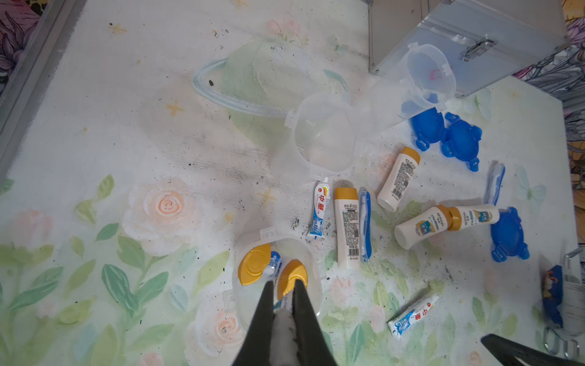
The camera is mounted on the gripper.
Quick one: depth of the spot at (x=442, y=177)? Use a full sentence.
The z-distance from the camera to the spot at (x=442, y=177) is 42.3 cm.

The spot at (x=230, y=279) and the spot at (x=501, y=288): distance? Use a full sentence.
A string stretched from the spot at (x=230, y=279) to the spot at (x=501, y=288) would measure 54.1 cm.

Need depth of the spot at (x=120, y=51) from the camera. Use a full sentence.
Along the camera's viewing axis, the spot at (x=120, y=51) is 29.7 cm out.

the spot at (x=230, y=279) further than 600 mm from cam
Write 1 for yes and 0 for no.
0

